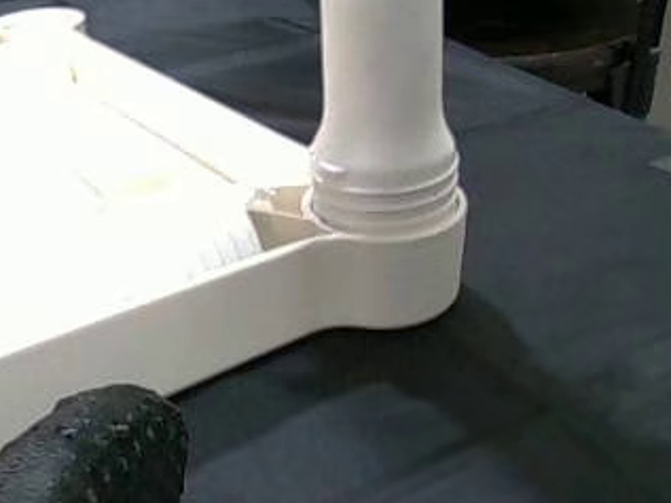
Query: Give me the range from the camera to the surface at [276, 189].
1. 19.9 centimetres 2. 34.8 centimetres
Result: 2
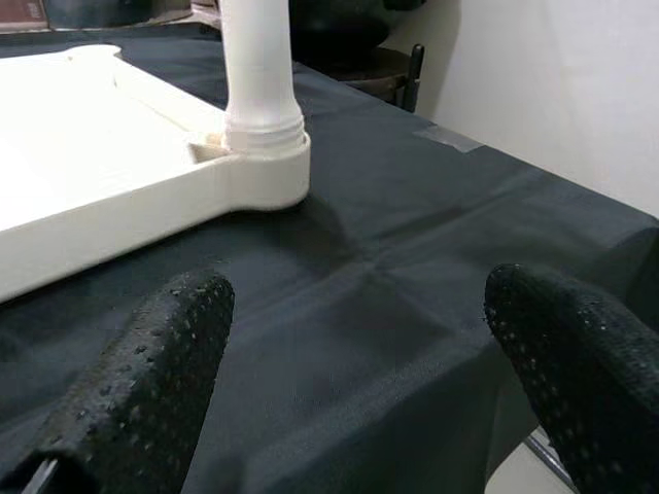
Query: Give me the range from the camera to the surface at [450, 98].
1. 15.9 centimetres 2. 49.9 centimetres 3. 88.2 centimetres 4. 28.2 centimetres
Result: 3
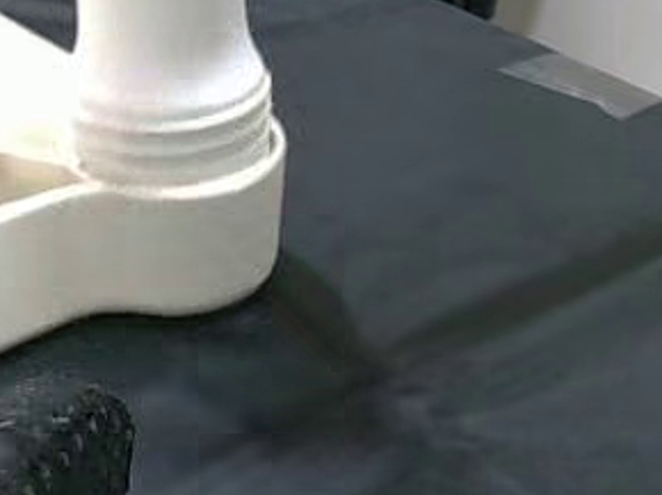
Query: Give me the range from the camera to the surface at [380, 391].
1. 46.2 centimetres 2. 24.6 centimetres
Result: 2
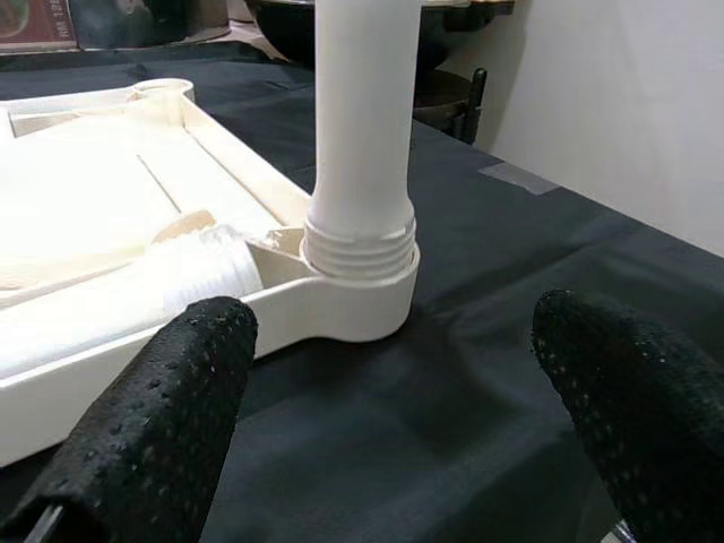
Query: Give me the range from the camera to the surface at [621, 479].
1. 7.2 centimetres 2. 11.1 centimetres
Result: 1
